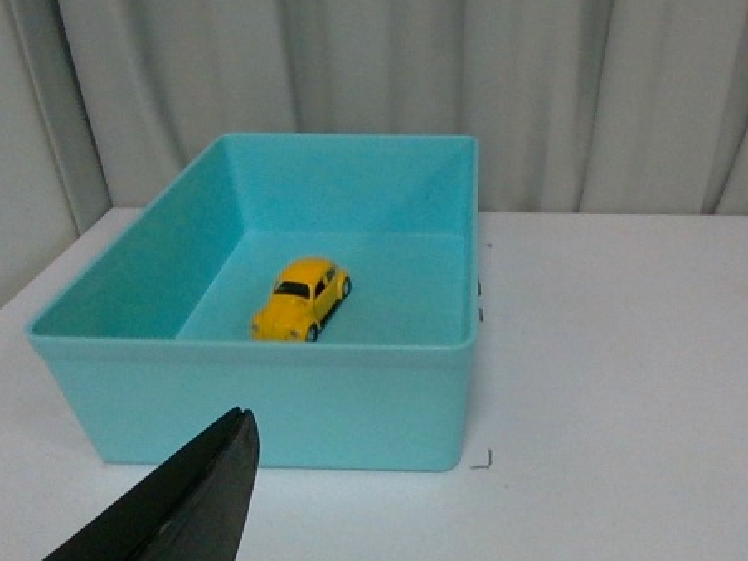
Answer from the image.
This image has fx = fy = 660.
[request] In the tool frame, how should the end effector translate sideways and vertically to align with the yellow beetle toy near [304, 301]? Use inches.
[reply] In the end effector's frame, pointing the fingers straight at the yellow beetle toy near [304, 301] calls for a shift of 4.7 in to the left and 7.6 in down.
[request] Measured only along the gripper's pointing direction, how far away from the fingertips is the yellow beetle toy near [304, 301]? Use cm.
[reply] Close to 33.8 cm.
